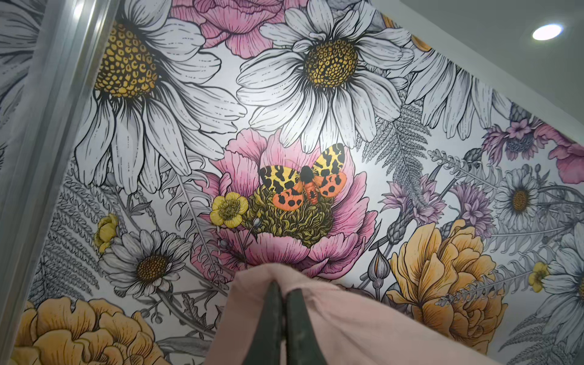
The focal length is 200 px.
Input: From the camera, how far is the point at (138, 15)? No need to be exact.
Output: It's 29 centimetres away.
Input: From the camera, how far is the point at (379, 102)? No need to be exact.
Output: It's 36 centimetres away.
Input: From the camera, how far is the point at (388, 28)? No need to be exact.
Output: It's 35 centimetres away.
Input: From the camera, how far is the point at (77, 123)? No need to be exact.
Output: It's 29 centimetres away.
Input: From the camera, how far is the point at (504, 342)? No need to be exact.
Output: It's 48 centimetres away.
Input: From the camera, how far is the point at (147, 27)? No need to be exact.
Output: It's 29 centimetres away.
